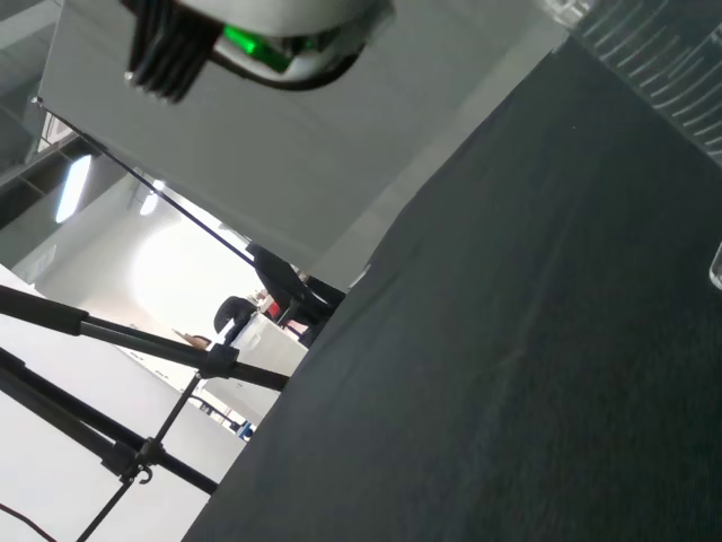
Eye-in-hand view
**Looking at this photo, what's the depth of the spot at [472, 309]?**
It's roughly 32 cm from the lens.

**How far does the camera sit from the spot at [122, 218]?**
600 cm from the camera.

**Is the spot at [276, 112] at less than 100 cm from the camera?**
no

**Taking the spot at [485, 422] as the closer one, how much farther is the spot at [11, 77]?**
About 475 cm further away.

